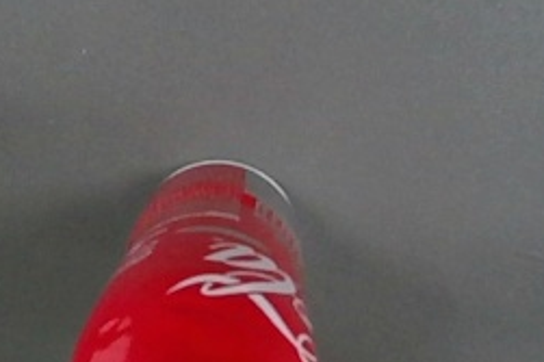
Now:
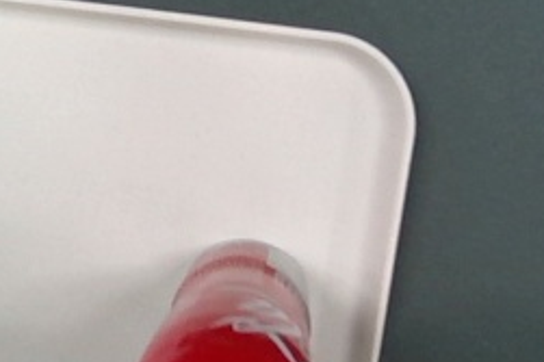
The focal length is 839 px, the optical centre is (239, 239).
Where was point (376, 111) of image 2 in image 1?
out of view
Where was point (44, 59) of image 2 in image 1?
out of view
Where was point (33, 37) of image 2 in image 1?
out of view
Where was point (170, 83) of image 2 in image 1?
out of view
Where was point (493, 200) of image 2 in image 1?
out of view
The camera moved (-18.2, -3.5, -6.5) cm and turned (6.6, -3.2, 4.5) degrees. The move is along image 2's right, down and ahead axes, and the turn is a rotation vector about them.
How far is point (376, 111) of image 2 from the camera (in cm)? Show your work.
Match in image 1: out of view, so can't triangulate
Depth ≈ 32.4 cm
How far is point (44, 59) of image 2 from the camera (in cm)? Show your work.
Match in image 1: out of view, so can't triangulate
Depth ≈ 32.4 cm
